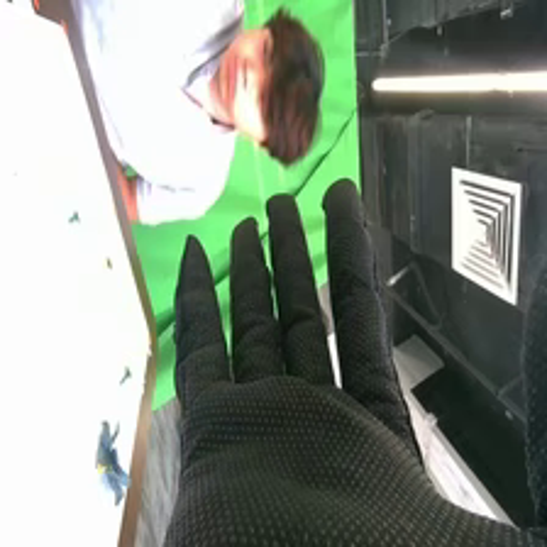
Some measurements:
Query: How far away from the viewer does the bluish flower at pixel (x=111, y=462) sit, in meters?
Result: 0.27
Query: I'd like the distance from the camera to the spot at pixel (x=438, y=372). (Unit: meters)
Result: 2.95
Query: So how far away from us is the spot at pixel (x=489, y=301) in this picture, in meters?
Result: 2.12
Query: Is the spot at pixel (x=260, y=162) or the spot at pixel (x=440, y=369) the nearer one?
Result: spot at pixel (x=260, y=162)
Query: Would you say the spot at pixel (x=306, y=213) sits under 3 metres away from the camera?
Result: yes
